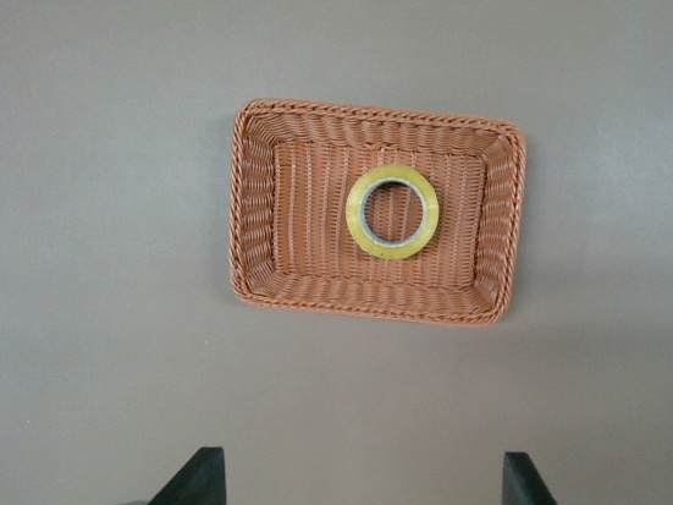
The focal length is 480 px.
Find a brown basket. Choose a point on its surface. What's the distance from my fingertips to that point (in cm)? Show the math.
Where the fingertips would meet: pixel (364, 477), depth ≈ 16.4 cm
Brown basket: pixel (302, 153), depth ≈ 61.1 cm
Forward = object depth - fingertip depth = 61.1 - 16.4 = 44.7 cm
Right of the fingertips ≈ -10.9 cm
Down from the fingertips ≈ -25.0 cm
Distance = √(forward² + right² + down²) = √(44.7² + (-10.9)² + (-25.0)²) = 52.4 cm
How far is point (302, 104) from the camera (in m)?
0.55
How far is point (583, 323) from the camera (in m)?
0.65
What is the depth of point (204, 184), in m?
0.62
